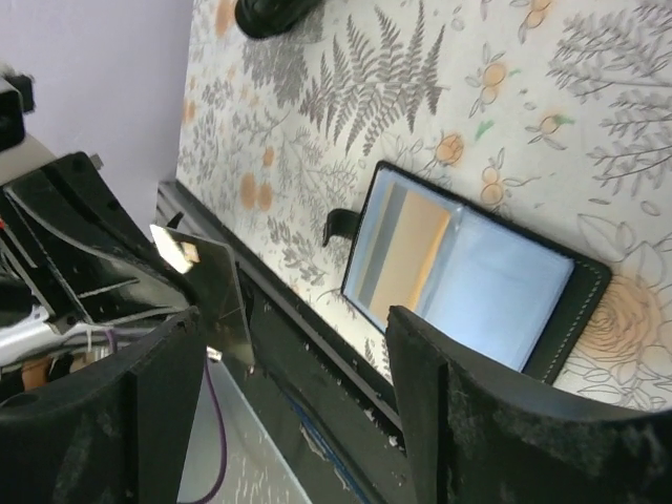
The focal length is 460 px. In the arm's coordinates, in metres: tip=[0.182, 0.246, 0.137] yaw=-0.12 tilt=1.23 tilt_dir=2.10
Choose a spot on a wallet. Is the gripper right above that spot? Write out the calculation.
Wallet: pixel (505, 289)
Where the gripper would land: (524, 291)
Offset right in the picture ≈ -0.009 m
Offset up in the picture ≈ 0.001 m
Picture right, in the arm's axes = (cos(yaw), sin(yaw)) = (cos(-0.12), sin(-0.12)) = (0.993, -0.120)
Picture up, in the arm's axes = (-sin(yaw), cos(yaw)) = (0.120, 0.993)
Move = offset right × picture right + offset up × picture up = -0.009 × (0.993, -0.120) + 0.001 × (0.120, 0.993) = (-0.009, 0.002) m
Goal = tip + move = (0.182, 0.246) + (-0.009, 0.002) = (0.173, 0.248) m
Distance to move = √((-0.009)² + 0.002²) = 0.009 m
Lined up (within 0.02 m)? 0.009 < 0.02, so yes
